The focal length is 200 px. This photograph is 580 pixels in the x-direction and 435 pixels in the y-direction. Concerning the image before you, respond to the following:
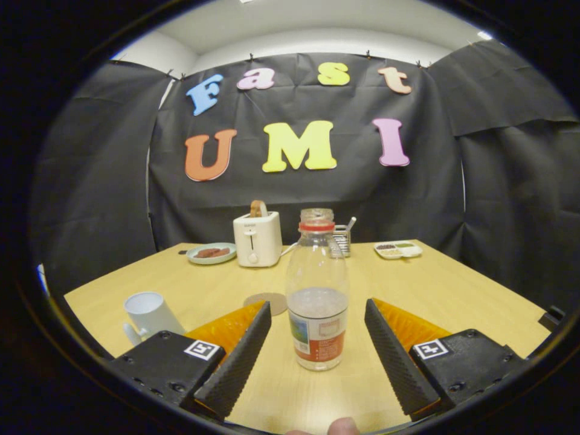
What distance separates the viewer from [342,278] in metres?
0.169

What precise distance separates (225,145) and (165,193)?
1.552 ft

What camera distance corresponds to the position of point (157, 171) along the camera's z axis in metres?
1.003

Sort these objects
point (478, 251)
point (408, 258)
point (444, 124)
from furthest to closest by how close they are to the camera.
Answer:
point (444, 124) → point (478, 251) → point (408, 258)

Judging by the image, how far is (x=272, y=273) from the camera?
518mm

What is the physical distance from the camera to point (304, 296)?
166 mm

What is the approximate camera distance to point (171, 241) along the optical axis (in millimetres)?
1027

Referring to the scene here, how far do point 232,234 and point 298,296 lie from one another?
2.672 ft

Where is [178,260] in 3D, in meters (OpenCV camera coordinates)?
(-0.439, 0.180, 0.667)

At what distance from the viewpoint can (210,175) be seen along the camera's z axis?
3.138 feet

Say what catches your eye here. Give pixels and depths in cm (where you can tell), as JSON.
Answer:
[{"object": "shallow white tray", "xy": [397, 249], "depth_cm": 56.9}, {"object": "small wire rack", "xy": [342, 237]}, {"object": "white toaster", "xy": [257, 239], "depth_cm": 55.5}, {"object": "tabletop", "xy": [457, 296], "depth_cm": 26.7}, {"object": "pale green plate", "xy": [212, 252], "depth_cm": 70.4}]

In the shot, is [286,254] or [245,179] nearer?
[286,254]

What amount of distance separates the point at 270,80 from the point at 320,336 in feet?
4.306

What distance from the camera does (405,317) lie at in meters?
0.097

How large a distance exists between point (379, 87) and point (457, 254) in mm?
1134

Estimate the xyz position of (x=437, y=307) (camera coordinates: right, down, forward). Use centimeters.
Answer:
(27.0, 19.5, 25.6)

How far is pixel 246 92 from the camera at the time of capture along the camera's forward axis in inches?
36.38

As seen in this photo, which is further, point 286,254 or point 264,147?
point 264,147
